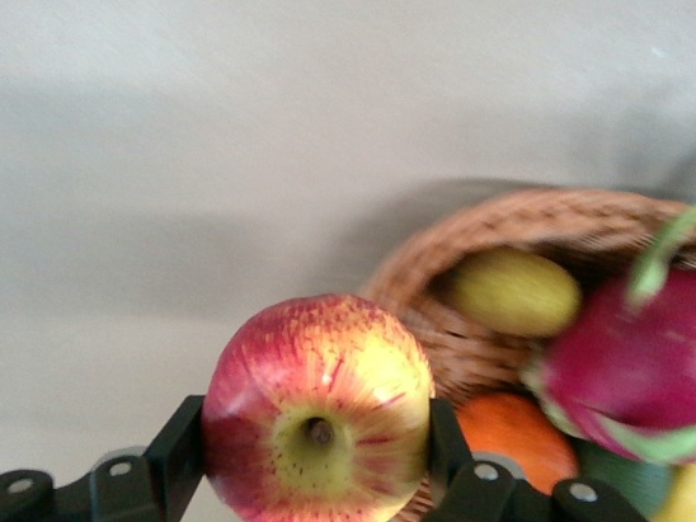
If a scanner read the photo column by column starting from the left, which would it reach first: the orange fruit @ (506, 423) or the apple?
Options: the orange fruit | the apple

the apple

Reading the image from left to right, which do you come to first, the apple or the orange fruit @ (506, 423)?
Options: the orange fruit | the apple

the apple

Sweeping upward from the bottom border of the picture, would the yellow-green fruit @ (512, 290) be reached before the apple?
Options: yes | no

no

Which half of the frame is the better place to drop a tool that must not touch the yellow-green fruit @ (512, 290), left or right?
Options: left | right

left

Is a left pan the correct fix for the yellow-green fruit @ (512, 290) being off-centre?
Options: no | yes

no

